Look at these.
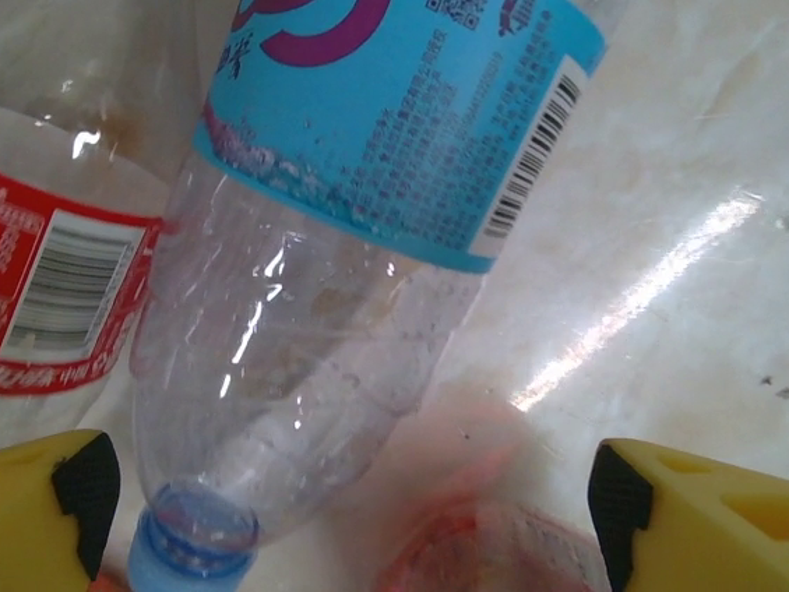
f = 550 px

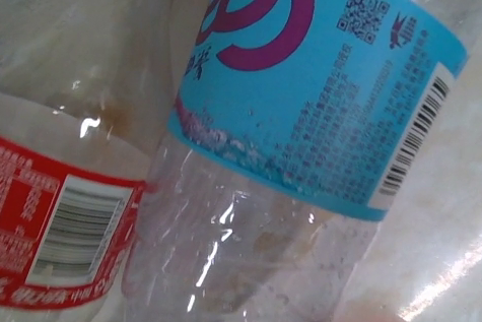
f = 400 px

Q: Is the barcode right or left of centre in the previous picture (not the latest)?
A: Left
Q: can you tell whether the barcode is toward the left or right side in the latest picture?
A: Left
